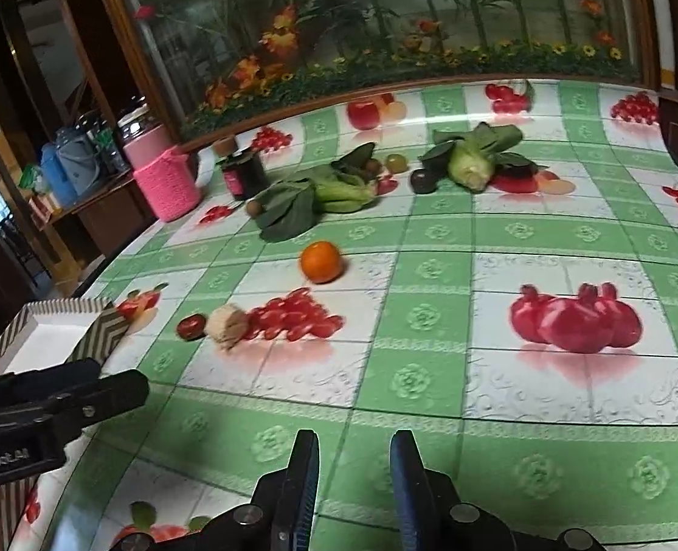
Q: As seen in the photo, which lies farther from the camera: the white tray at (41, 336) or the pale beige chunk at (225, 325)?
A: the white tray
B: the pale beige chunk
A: A
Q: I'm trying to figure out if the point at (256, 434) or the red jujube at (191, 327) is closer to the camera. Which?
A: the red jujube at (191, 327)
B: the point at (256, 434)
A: B
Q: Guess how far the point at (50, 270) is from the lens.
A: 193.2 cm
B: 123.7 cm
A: A
